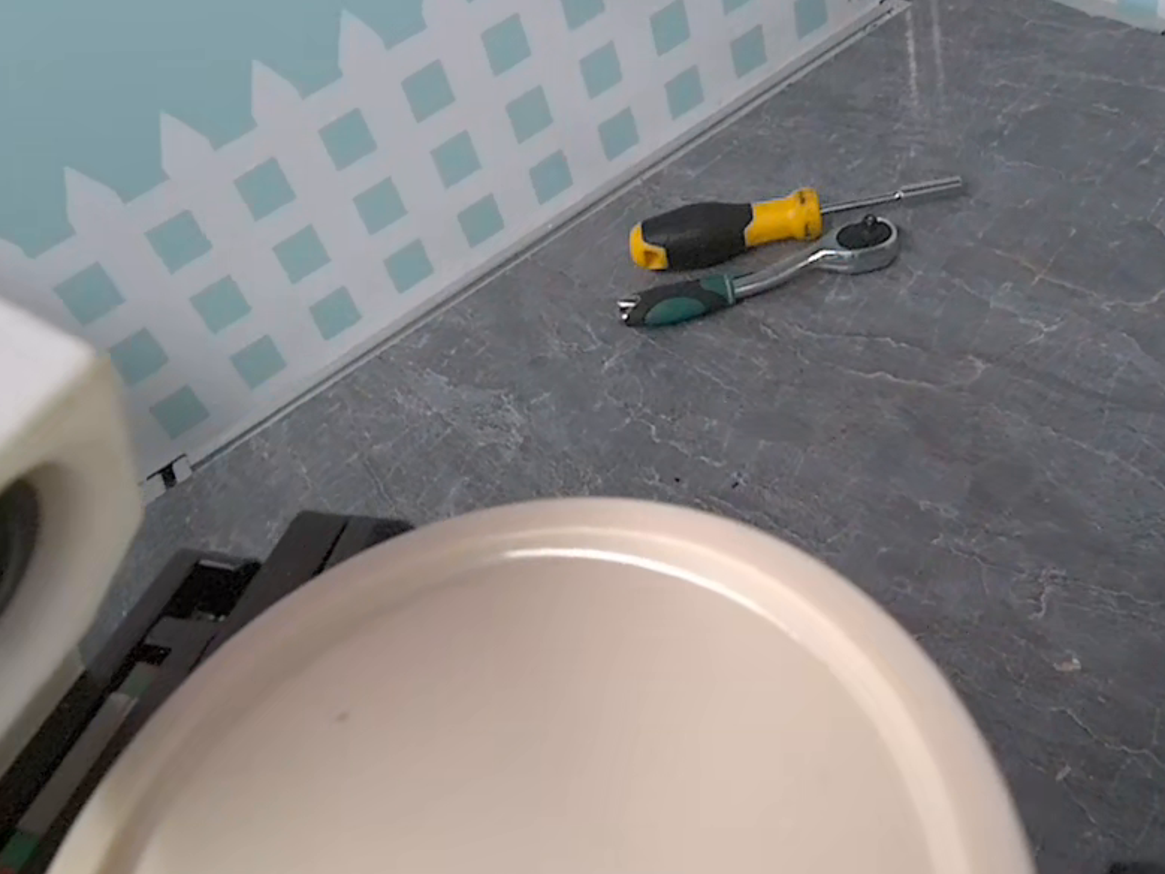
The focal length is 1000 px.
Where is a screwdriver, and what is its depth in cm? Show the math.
Position in the image: (694, 234)
Opposite edges: (632, 245), (950, 192)
Span in the image = sqrt((950 - 632)^2 + (245 - 192)^2) = 322 px
Physical span: about 18.2 cm
Depth = focal length * physical span / span in the image = 1000 * 18.2 / 322 = 56.5 cm
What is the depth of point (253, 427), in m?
0.647
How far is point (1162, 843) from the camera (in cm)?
32.7
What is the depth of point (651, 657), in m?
0.091
